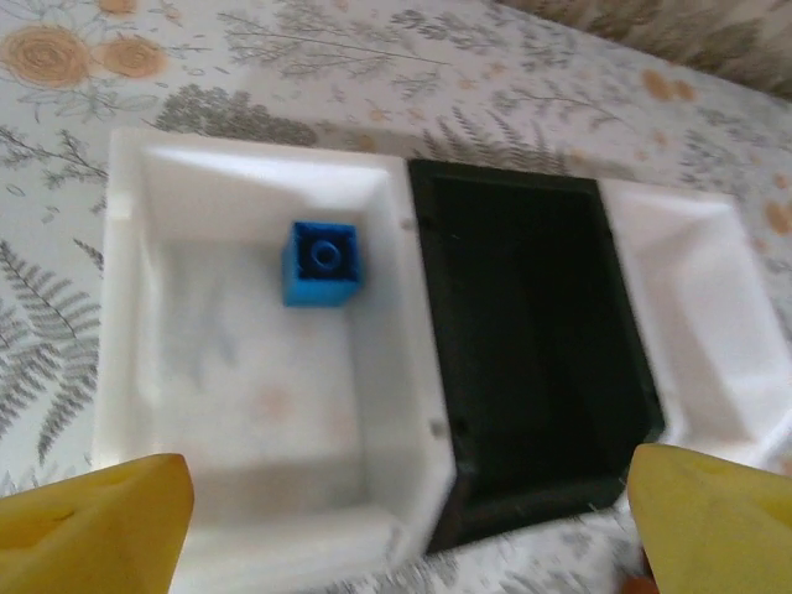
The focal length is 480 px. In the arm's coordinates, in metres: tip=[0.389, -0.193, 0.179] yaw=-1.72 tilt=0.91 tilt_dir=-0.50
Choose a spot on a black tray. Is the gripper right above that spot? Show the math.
Black tray: at (551, 396)
Going straight down, the gripper lands at: (277, 485)
Error right in the picture ≈ 0.162 m
Error up in the picture ≈ 0.051 m
Picture right, in the arm's axes = (cos(yaw), sin(yaw)) = (cos(-1.72), sin(-1.72)) = (-0.149, -0.989)
Picture up, in the arm's axes = (-sin(yaw), cos(yaw)) = (0.989, -0.149)
Move = error right × picture right + error up × picture up = 0.162 × (-0.149, -0.989) + 0.051 × (0.989, -0.149) = (0.026, -0.168) m
New position = tip + move = (0.389, -0.193) + (0.026, -0.168) = (0.415, -0.361) m
Length of the move = √(0.026² + (-0.168)²) = 0.170 m
Lined up (within 0.02 m)? 0.170 ≥ 0.02, so no
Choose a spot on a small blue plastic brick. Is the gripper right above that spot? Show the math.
Small blue plastic brick: at (323, 272)
Going straight down, the gripper lands at: (277, 485)
Error right in the picture ≈ 0.009 m
Error up in the picture ≈ 0.096 m
Picture right, in the arm's axes = (cos(yaw), sin(yaw)) = (cos(-1.72), sin(-1.72)) = (-0.149, -0.989)
Picture up, in the arm's axes = (-sin(yaw), cos(yaw)) = (0.989, -0.149)
Move = error right × picture right + error up × picture up = 0.009 × (-0.149, -0.989) + 0.096 × (0.989, -0.149) = (0.094, -0.023) m
New position = tip + move = (0.389, -0.193) + (0.094, -0.023) = (0.483, -0.216) m
Length of the move = √(0.094² + (-0.023)²) = 0.097 m
Lined up (within 0.02 m)? 0.097 ≥ 0.02, so no
